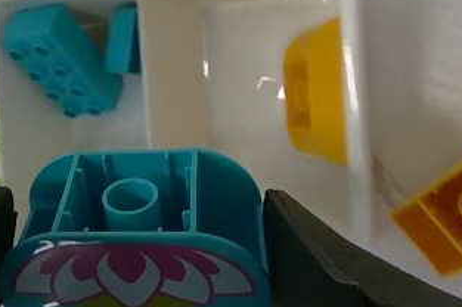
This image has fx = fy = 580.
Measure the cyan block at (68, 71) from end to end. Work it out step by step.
Actual span ≈ 6.8 cm
Edges: (21, 10), (101, 113)
Span in pixels = √((101 − 21)² + (113 − 10)²) = 130 px
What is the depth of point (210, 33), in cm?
29.4
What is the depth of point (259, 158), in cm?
28.8
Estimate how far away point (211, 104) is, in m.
0.296
